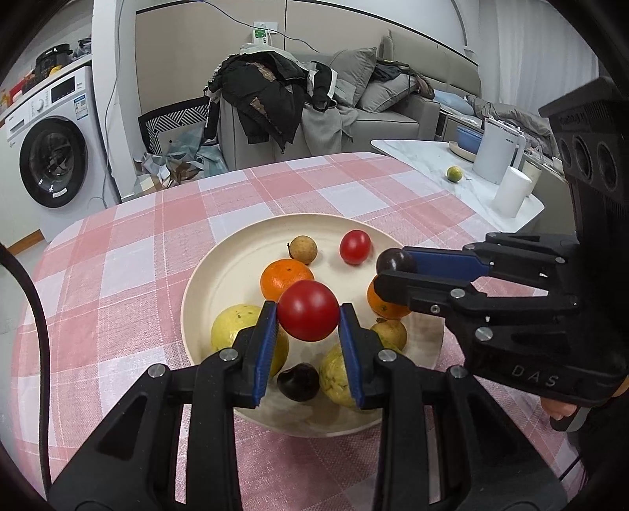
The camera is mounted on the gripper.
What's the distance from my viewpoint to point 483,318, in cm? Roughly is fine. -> 7cm.
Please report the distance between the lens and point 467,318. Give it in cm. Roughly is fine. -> 8cm.
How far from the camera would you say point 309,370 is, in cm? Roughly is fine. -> 13cm.
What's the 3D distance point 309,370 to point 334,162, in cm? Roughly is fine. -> 36cm.
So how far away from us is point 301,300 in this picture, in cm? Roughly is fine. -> 11cm.
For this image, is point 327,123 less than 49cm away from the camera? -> No.
